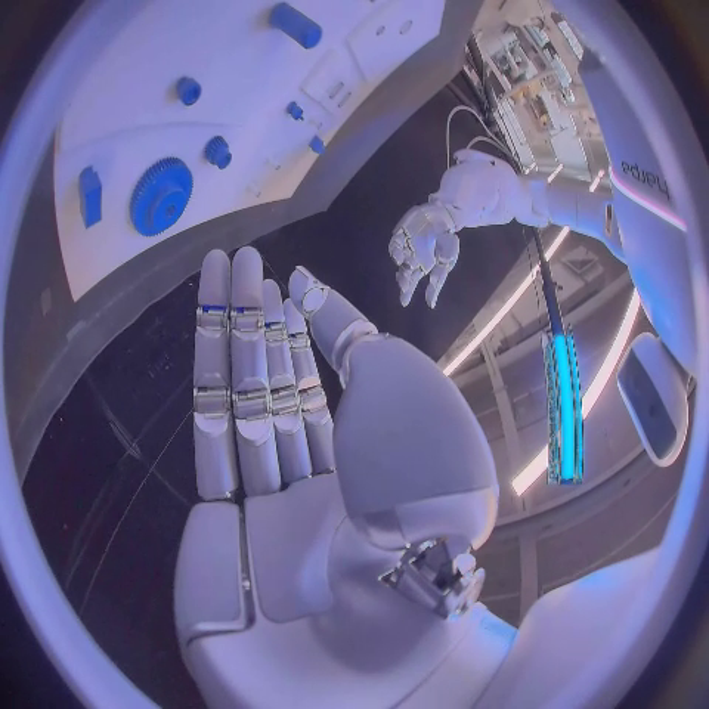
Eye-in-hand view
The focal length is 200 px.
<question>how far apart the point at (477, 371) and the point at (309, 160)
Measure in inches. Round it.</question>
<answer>113</answer>
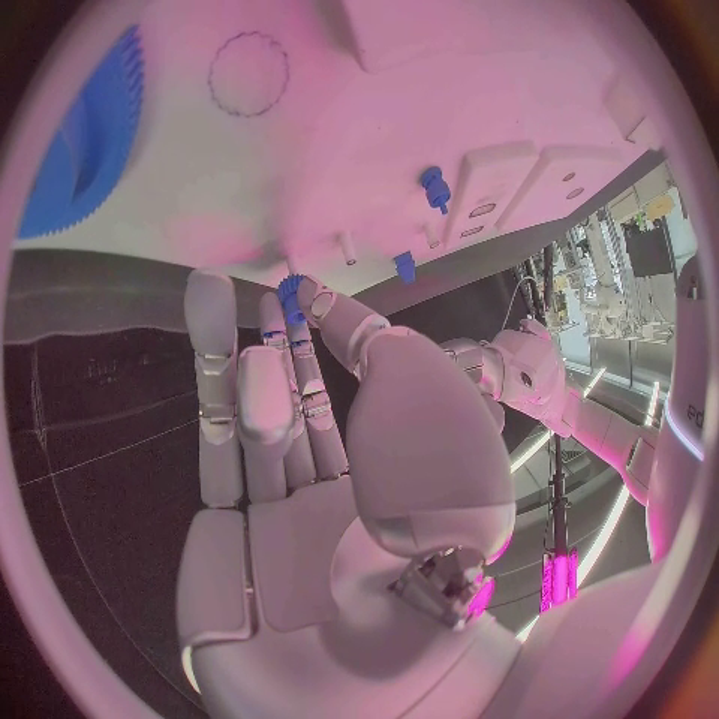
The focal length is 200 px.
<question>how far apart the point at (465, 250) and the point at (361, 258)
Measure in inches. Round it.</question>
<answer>7</answer>
